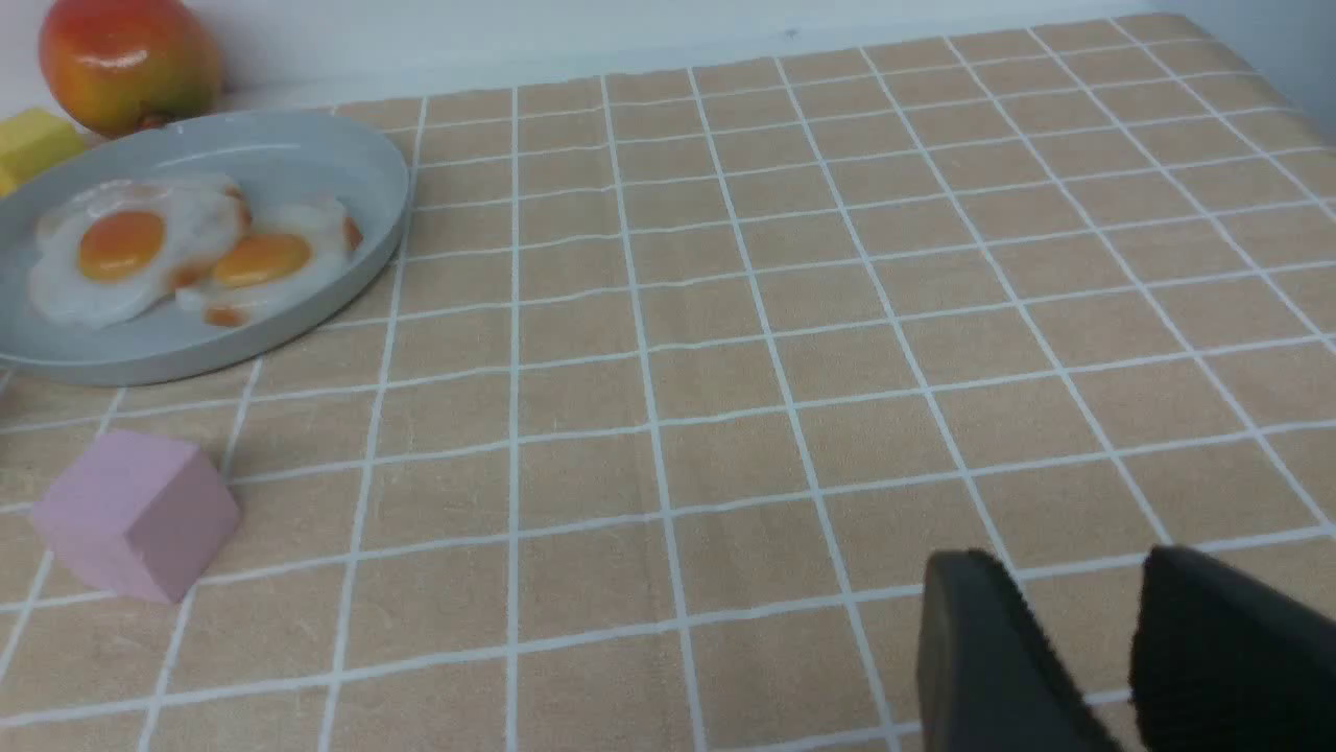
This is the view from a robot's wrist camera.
Q1. Suppose the foam block at x=137, y=515 gets flicked horizontally so it crosses the whole picture before leaving. Does it go right or left?
A1. right

Q2. With pixel rows counted downward from the top edge, which has the smaller row number, the fried egg at x=294, y=252 or the foam block at x=137, y=515?
A2. the fried egg

Q3. Which would a tape measure from the camera show a smaller reading for, the fried egg at x=294, y=252 or the foam block at x=137, y=515?
A3. the foam block

Q4. Which way should the fried egg at x=294, y=252 be pushed to move it toward the middle of the photo, left or right?
A4. right

Q5. If one sentence says the foam block at x=137, y=515 is not left of centre and another says the foam block at x=137, y=515 is not right of centre, which sentence is wrong, the second or the first?
A5. the first

